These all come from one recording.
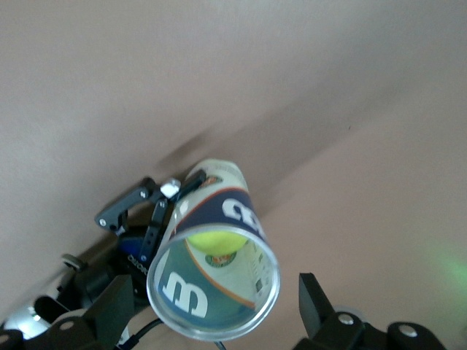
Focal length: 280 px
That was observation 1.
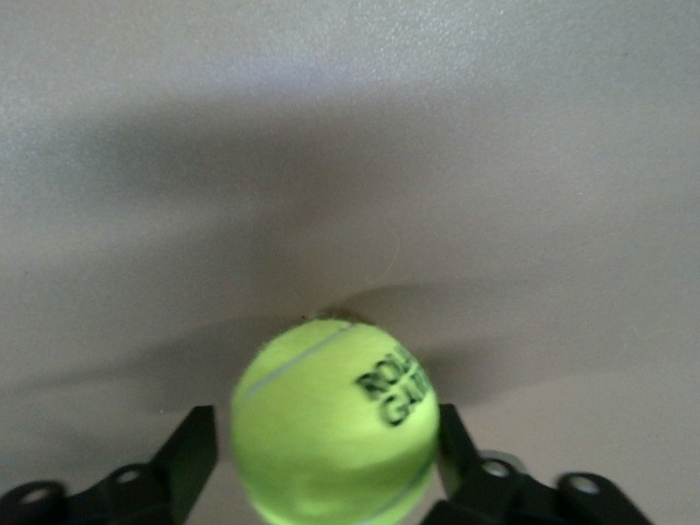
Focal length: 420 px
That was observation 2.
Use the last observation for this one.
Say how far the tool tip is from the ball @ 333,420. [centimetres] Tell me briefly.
Measured at the fingertips, my distance to the ball @ 333,420 is 5 centimeters.

